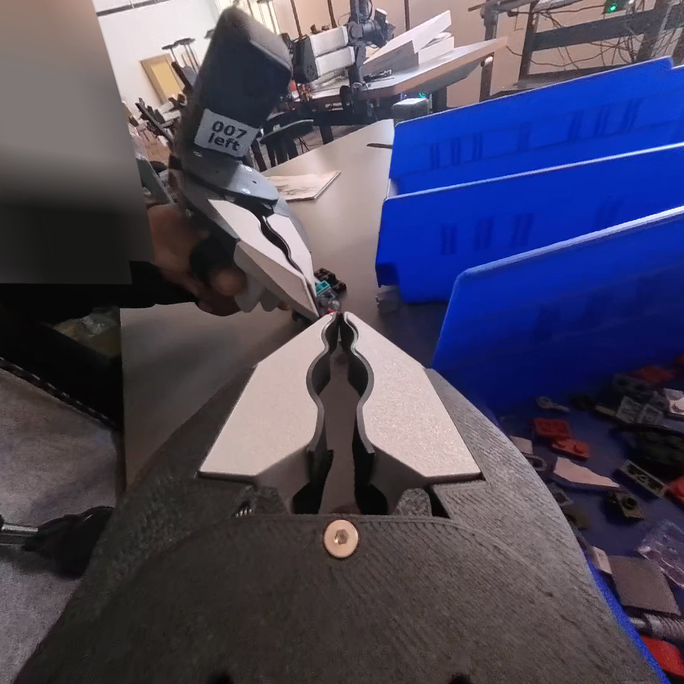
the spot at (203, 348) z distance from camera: 11.6 in.
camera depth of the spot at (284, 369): 3.7 in.
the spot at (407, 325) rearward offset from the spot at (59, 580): 4.0 in.
